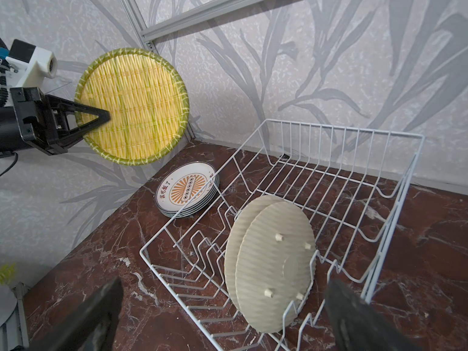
Which side of the image, left or right, is nearer to the yellow woven round plate seen at <130, 84>?
left
If I poke the yellow woven round plate seen at <130, 84> on its left side, will it slide toward the centre of the photo?
yes
